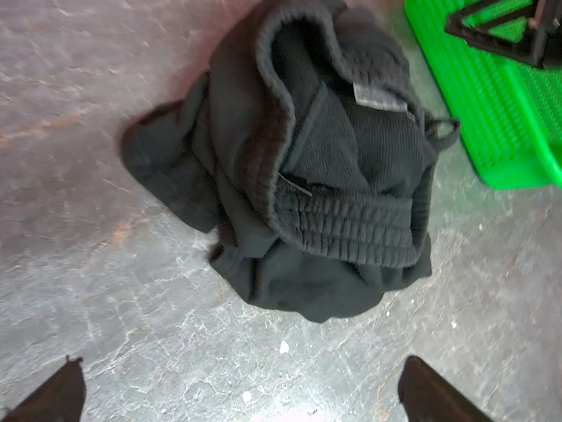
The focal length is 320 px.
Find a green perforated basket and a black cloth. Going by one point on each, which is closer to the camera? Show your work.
Green perforated basket: pixel (516, 120), depth ≈ 39.3 cm
Black cloth: pixel (269, 159), depth ≈ 21.9 cm
Comparison: 21.9 < 39.3
Answer: black cloth
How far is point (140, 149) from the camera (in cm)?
27.6
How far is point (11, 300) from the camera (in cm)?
22.3
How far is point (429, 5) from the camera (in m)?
0.46
